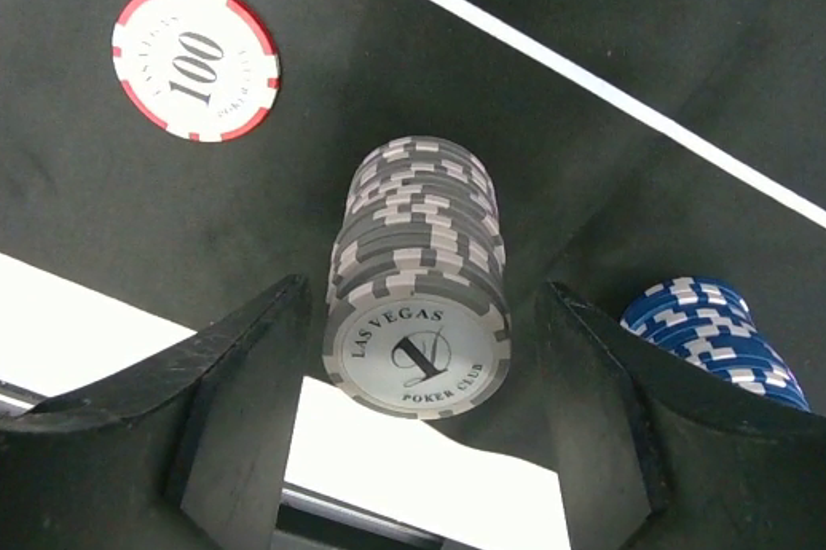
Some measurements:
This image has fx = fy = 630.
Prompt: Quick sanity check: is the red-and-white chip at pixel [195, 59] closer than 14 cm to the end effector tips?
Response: Yes

